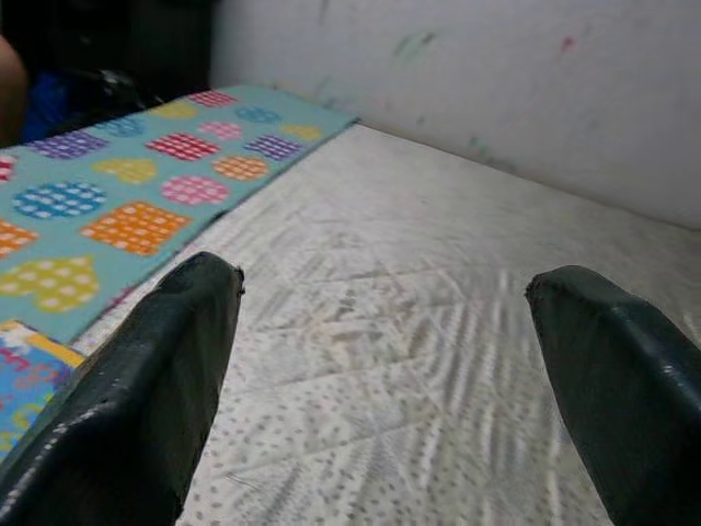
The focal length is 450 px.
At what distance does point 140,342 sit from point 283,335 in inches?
22.10

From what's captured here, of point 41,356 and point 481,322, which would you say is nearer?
point 41,356

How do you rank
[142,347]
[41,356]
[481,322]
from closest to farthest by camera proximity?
[142,347] < [41,356] < [481,322]

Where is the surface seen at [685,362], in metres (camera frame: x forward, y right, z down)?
(0.063, 0.047, 0.015)

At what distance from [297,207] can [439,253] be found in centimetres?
30.1

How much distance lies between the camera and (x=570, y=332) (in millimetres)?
87

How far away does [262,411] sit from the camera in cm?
50.8

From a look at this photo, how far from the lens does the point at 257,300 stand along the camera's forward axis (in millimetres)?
660

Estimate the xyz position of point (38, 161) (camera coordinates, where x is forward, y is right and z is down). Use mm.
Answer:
(855, -596, -184)

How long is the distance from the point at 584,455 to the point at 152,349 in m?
0.077

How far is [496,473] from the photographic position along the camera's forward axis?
0.502m

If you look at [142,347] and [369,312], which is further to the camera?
[369,312]

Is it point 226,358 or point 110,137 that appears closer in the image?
point 226,358

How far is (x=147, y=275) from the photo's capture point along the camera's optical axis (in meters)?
0.652

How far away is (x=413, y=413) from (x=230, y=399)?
21.9 centimetres

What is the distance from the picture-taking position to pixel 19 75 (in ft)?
3.252

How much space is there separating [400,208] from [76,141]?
2.327ft

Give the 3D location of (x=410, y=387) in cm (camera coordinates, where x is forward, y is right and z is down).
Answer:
(58.2, 7.7, 16.8)

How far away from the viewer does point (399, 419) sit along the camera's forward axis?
0.537 metres

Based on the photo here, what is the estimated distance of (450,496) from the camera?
469mm

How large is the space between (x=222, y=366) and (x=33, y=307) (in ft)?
1.972

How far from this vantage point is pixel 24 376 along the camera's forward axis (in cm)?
47.6

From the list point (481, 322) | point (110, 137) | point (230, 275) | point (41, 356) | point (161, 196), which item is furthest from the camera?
point (110, 137)
